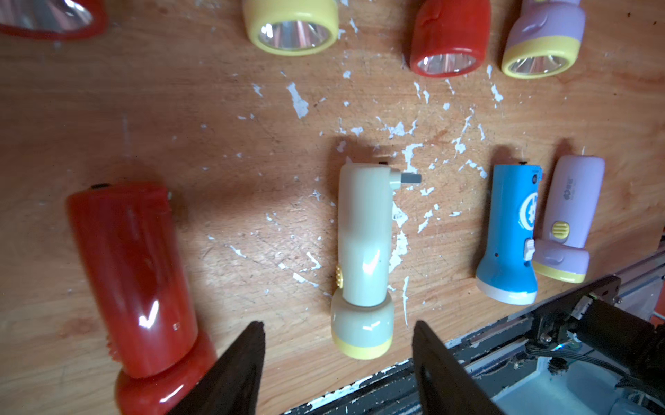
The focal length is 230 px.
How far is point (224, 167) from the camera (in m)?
0.14
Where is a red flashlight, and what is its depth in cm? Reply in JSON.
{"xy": [129, 273], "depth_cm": 10.8}
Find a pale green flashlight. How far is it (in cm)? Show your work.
Pixel: (363, 230)
Endpoints: (349, 356), (382, 164)
Size in pixels = √((382 − 349)² + (356 − 164)²) = 195 px
Physical size ≈ 12.2 cm
Depth = focal length × physical size / size in pixels = 230 × 12.2 / 195 = 14.4 cm
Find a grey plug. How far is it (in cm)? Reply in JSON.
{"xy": [408, 178], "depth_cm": 15.2}
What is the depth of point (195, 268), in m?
0.15
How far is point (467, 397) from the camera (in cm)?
6.0
